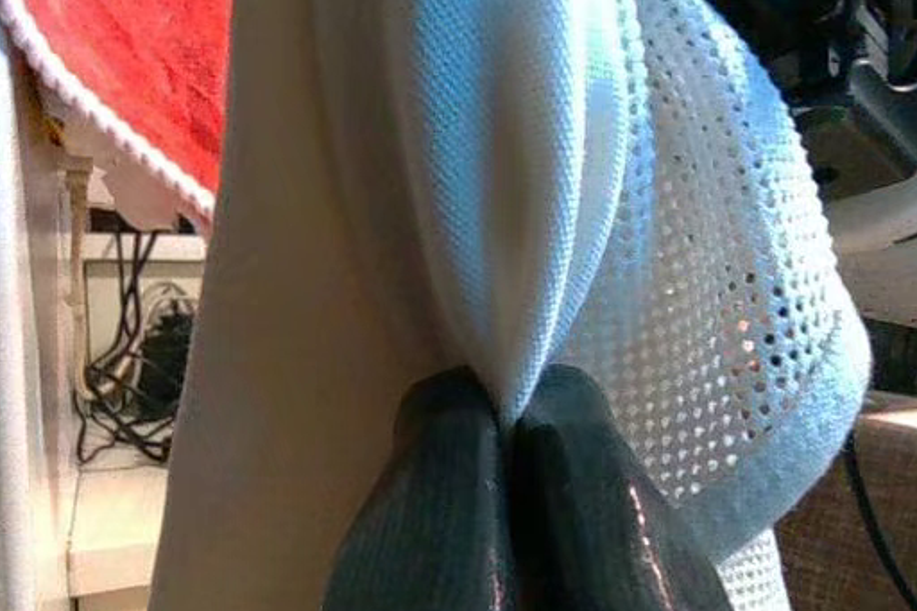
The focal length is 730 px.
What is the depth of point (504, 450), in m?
0.081
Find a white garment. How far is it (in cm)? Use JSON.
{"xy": [511, 158], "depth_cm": 7.7}
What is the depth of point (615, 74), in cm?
8.6
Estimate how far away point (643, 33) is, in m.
0.096
